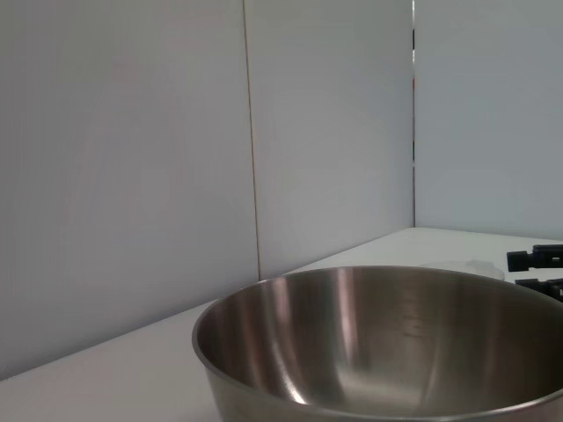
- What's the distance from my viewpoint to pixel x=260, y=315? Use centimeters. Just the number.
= 38.3
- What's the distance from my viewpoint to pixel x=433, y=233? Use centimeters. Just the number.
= 91.4
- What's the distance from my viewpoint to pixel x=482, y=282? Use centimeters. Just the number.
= 37.9
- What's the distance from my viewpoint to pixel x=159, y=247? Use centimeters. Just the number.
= 57.5
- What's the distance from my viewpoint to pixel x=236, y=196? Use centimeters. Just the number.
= 64.9
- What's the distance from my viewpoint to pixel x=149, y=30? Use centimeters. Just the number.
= 53.7
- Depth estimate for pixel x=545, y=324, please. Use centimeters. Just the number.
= 33.0
